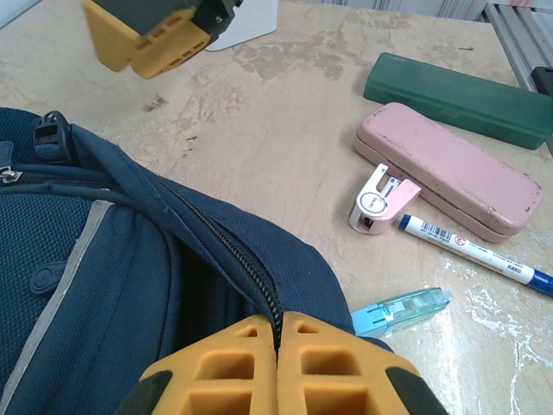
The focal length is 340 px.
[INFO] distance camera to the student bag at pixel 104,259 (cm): 16
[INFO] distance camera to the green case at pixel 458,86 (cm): 38
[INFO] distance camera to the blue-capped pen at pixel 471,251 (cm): 26
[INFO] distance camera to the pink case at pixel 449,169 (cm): 29
